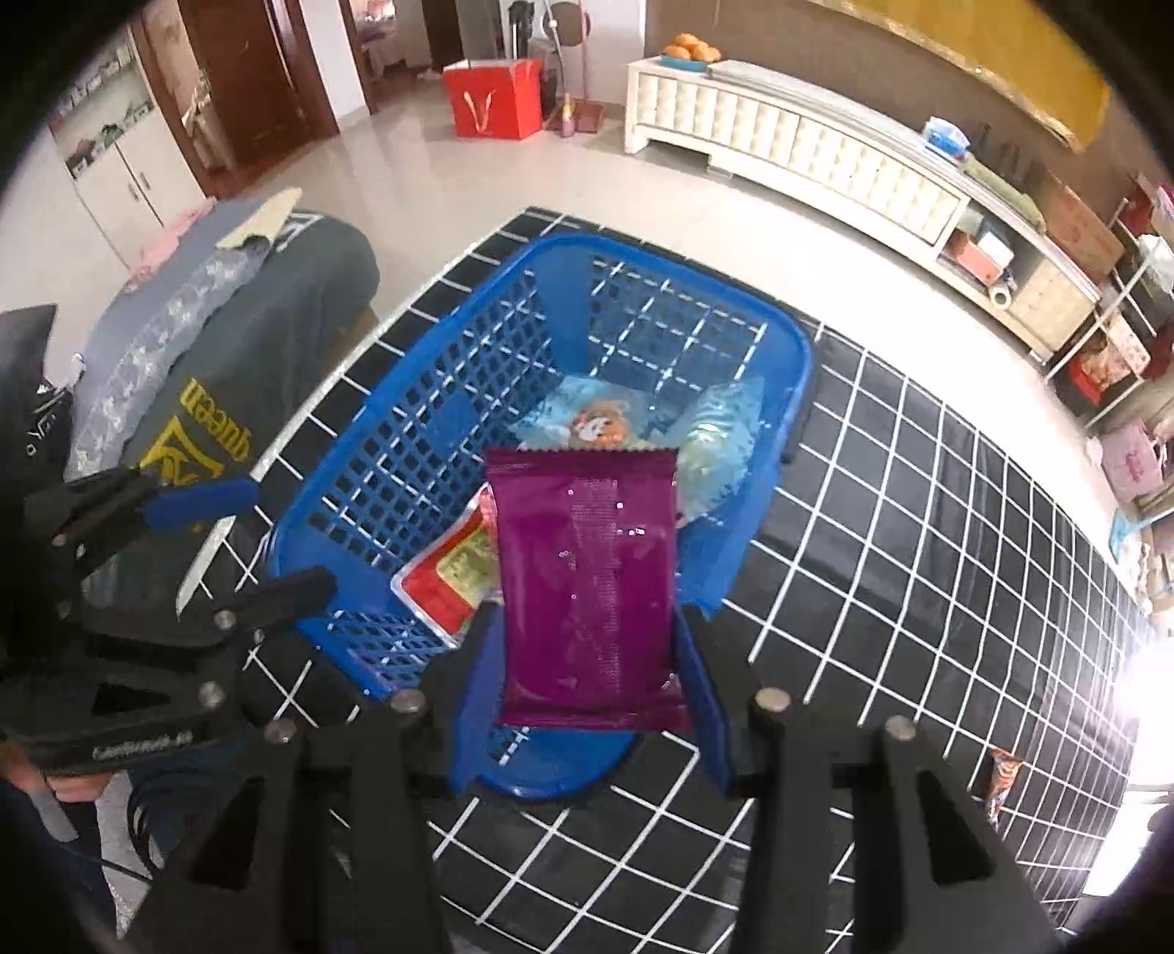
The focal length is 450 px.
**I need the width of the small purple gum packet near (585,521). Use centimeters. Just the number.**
4.4

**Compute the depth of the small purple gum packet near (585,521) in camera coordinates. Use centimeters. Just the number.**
11.2

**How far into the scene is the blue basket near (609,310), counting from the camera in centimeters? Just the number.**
26.7

